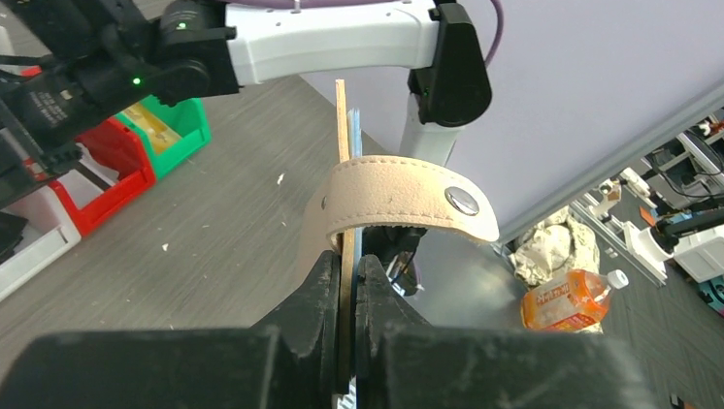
The depth of the spot at pixel (304, 138) is 0.803 meters.
Out of the spot at pixel (125, 325) and the spot at pixel (519, 231), closest to the camera is the spot at pixel (125, 325).
A string stretched from the spot at pixel (476, 315) to the spot at pixel (587, 314) would measure 0.194 meters.
Weighing the spot at pixel (388, 77) against the spot at pixel (407, 253) for camera distance, the nearer is the spot at pixel (407, 253).
A string stretched from the spot at pixel (519, 231) to the spot at pixel (125, 325) would measure 0.784 meters.
The straight-line distance between the spot at pixel (407, 253) and the spot at pixel (304, 138) is 0.292 meters.
From where the picture was taken, the spot at pixel (476, 315) is about 0.793 meters away.
Looking through the camera, the spot at pixel (587, 314) is about 0.756 meters away.
